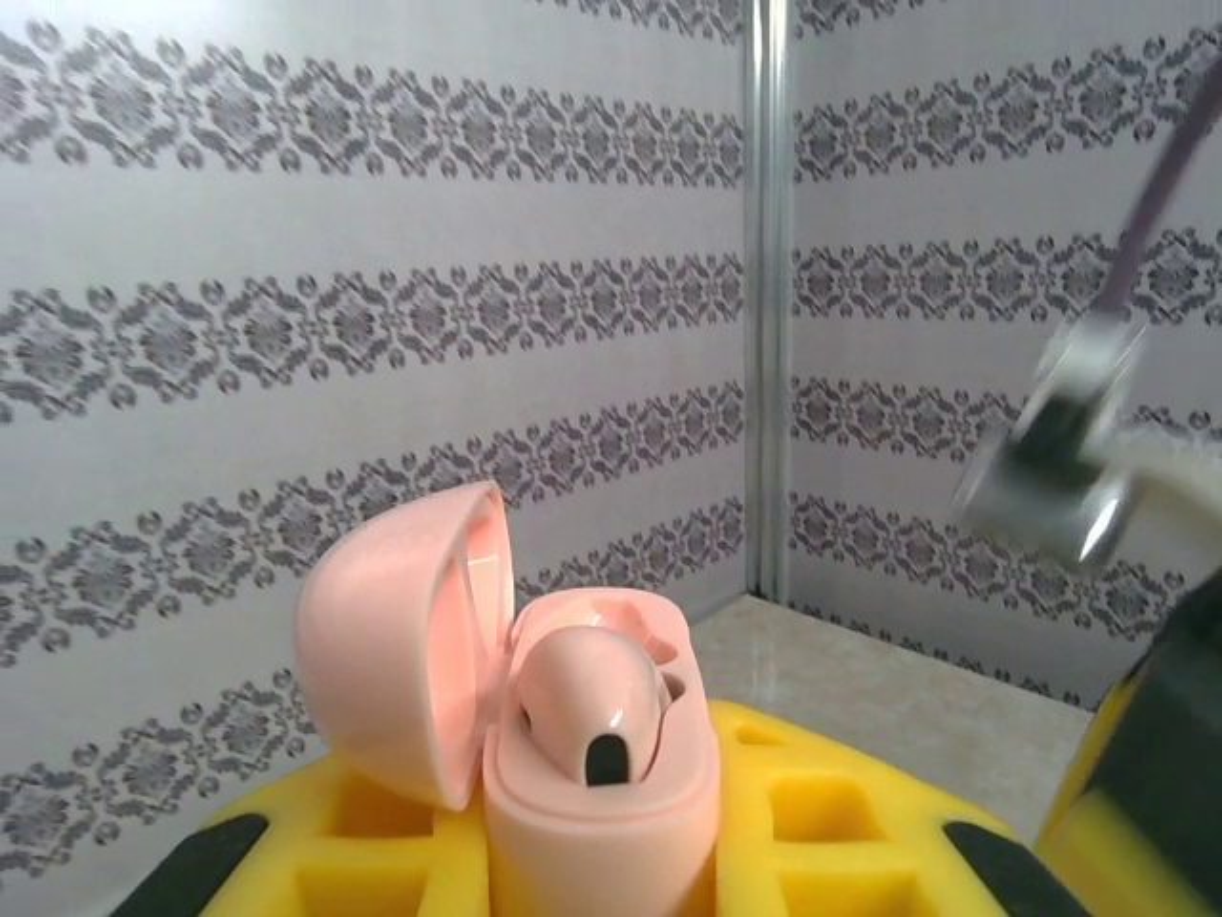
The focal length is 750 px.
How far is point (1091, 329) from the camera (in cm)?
19.1
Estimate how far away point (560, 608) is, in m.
0.09
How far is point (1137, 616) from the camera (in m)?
0.62
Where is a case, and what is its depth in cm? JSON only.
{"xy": [604, 784], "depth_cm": 5.9}
